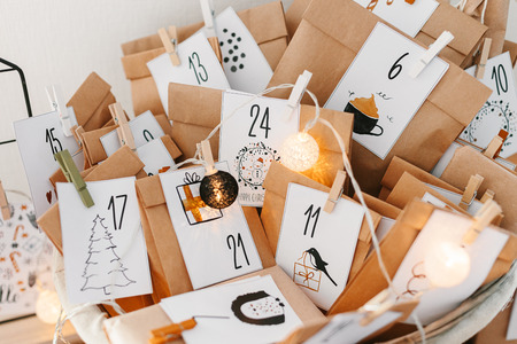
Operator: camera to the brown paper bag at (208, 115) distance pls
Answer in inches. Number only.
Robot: 18.1
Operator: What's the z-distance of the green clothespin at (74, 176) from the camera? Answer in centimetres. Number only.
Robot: 41.6
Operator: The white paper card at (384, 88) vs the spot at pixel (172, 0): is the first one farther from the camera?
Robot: no
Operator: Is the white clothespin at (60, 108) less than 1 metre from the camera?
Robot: yes
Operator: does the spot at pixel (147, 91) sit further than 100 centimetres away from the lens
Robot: no
